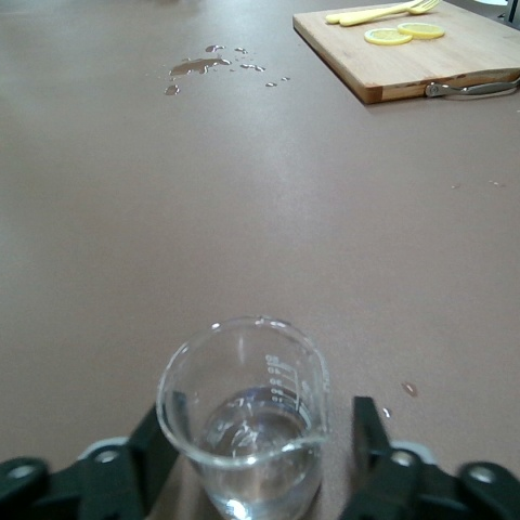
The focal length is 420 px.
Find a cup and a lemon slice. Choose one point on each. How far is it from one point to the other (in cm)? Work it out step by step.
Cup: pixel (243, 392), depth ≈ 14.8 cm
Lemon slice: pixel (379, 37), depth ≈ 49.9 cm
Offset in the image plane ≈ 33.7 cm
Depth offset = 49.9 - 14.8 = 35.1 cm
Straight-line distance = √(offset in the image plane² + depth offset²) = √(33.7² + 35.1²) = 48.7 cm
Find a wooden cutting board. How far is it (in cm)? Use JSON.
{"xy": [481, 51], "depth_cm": 45.4}
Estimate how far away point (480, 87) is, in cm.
39.9
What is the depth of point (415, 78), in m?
0.402
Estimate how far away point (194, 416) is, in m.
0.138
